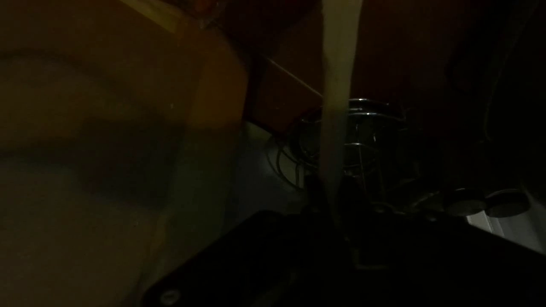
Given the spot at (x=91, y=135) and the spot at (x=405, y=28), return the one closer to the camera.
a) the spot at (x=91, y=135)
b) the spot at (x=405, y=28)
a) the spot at (x=91, y=135)
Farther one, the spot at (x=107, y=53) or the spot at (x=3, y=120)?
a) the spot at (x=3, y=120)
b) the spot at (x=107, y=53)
b) the spot at (x=107, y=53)
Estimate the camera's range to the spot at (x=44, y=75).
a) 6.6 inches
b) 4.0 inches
a) 6.6 inches
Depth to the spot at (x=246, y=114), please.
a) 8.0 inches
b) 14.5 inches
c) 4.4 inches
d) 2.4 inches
b) 14.5 inches
